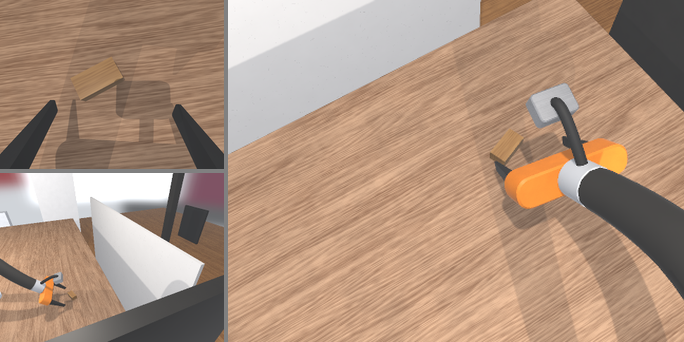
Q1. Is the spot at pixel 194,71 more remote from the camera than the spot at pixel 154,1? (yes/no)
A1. no

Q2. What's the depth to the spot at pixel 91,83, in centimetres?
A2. Relative to the camera, the spot at pixel 91,83 sits at a depth of 13.9 centimeters.

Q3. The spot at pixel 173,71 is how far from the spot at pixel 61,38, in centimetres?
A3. The segment joining the spot at pixel 61,38 and the spot at pixel 173,71 has a length of 15.4 centimeters.

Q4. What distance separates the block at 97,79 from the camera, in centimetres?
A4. The z-distance from the camera to the block at 97,79 is 13.9 centimeters.

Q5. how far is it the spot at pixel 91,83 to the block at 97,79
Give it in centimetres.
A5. The vector from the spot at pixel 91,83 to the block at 97,79 has a length of 0.7 centimeters.

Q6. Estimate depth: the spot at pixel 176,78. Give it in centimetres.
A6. The estimated depth of the spot at pixel 176,78 from the camera is 15.3 centimeters.

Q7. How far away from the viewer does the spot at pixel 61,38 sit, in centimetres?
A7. From the viewpoint of this photo, the spot at pixel 61,38 is 17.6 centimeters away.

